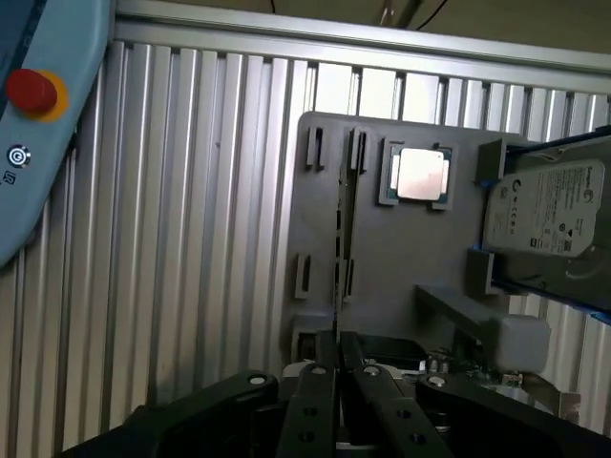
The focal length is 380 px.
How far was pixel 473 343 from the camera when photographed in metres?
0.31

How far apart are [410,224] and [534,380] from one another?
14.8 centimetres

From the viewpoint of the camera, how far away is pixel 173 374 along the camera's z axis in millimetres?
337

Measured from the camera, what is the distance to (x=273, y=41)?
0.33 m

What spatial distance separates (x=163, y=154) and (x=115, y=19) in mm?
121

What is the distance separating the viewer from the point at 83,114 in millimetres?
322

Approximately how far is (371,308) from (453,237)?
9.8 centimetres

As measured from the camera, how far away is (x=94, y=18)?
10.89 inches

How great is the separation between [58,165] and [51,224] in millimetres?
65

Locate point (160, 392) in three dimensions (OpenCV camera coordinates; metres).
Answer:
(-0.130, 0.144, 0.337)

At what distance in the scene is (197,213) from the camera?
1.084 feet

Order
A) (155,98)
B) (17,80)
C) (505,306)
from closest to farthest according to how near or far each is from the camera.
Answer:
(17,80) < (155,98) < (505,306)

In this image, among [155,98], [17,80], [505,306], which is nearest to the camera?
[17,80]

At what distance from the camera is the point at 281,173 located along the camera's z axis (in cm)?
33.3

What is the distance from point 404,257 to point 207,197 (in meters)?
0.18

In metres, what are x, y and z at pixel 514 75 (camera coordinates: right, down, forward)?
(0.191, -0.144, 0.339)

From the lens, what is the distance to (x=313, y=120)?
1.067 feet

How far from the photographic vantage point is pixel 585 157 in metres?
0.23

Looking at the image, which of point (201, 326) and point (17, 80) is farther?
point (201, 326)

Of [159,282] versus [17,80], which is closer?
[17,80]

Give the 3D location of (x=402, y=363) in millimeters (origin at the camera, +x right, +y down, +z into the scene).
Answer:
(69, 92, 266)

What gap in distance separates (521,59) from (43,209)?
447 mm
